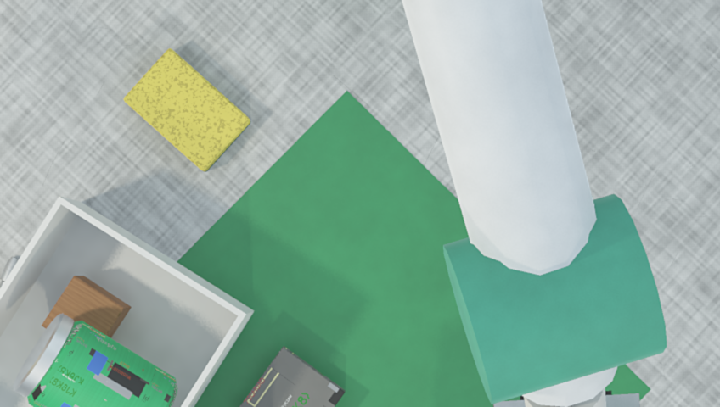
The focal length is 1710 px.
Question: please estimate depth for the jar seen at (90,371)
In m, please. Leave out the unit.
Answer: 1.52

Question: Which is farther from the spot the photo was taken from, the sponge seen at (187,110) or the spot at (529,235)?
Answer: sponge seen at (187,110)

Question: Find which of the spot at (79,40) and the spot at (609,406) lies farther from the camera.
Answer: spot at (79,40)

